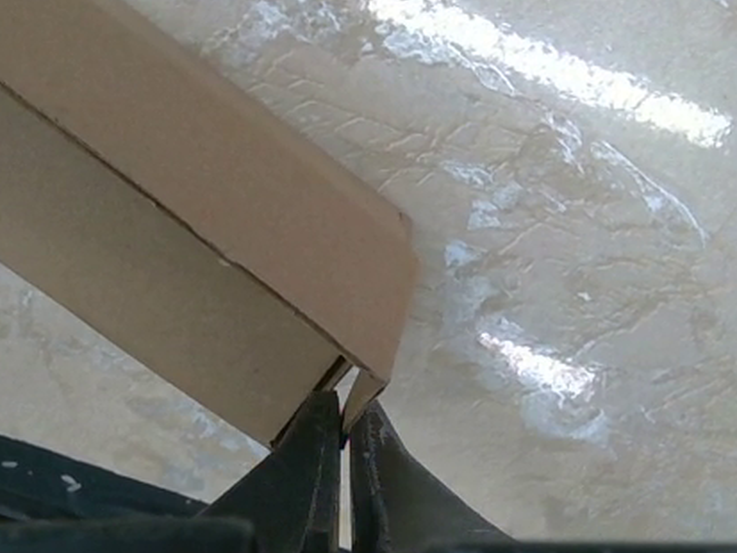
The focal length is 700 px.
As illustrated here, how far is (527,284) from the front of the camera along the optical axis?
0.244 meters

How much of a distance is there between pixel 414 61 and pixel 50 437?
190mm

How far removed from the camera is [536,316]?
24.6cm

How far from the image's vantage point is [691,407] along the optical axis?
0.253 meters

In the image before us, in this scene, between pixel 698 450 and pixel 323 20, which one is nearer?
pixel 323 20

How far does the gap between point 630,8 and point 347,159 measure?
100mm

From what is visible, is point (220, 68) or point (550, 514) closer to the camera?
point (220, 68)

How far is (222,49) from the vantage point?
0.229 m

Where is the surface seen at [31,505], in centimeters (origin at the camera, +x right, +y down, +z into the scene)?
(-13.4, 9.1, 26.8)

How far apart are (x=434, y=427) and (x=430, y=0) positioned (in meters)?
0.145

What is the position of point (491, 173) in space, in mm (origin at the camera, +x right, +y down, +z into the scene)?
(41, -34, 236)

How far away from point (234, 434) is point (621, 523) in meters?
0.151

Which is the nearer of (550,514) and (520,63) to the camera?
(520,63)

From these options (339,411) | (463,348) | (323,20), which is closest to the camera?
(339,411)

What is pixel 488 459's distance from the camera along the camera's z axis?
0.848 feet

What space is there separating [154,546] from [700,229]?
0.242 metres

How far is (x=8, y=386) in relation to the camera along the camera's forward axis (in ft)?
0.839

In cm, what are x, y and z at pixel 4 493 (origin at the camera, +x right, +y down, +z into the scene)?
(-14.4, 8.5, 26.7)

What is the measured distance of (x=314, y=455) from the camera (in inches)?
4.12

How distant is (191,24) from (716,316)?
202mm

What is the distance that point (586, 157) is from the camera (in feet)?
0.770

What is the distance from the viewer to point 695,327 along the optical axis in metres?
0.246

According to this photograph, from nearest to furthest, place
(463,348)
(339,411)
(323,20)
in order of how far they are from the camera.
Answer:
1. (339,411)
2. (323,20)
3. (463,348)
